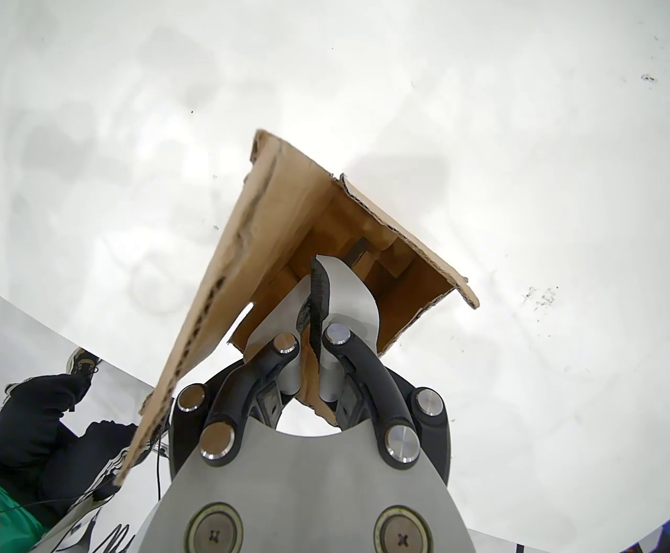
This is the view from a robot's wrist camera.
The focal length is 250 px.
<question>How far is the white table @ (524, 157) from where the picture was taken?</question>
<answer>The distance between the camera and the white table @ (524, 157) comes out to 6.5 in.</answer>
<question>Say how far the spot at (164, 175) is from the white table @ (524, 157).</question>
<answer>The direct distance between the spot at (164, 175) and the white table @ (524, 157) works out to 11.1 in.</answer>
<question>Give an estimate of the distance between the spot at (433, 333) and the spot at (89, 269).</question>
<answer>The real-world distance between the spot at (433, 333) and the spot at (89, 269) is approximately 13.6 in.</answer>
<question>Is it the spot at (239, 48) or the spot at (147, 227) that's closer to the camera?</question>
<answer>In the depth comparison of the spot at (239, 48) and the spot at (147, 227), the closer one is the spot at (239, 48).</answer>
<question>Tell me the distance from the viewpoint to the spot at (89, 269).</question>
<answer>The photo places the spot at (89, 269) at a depth of 10.0 in.</answer>
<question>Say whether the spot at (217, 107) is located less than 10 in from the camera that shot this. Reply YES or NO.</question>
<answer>YES</answer>
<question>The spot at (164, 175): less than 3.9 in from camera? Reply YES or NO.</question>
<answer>NO</answer>
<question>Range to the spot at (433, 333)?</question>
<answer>Measured from the camera, the spot at (433, 333) is 8.6 in away.</answer>
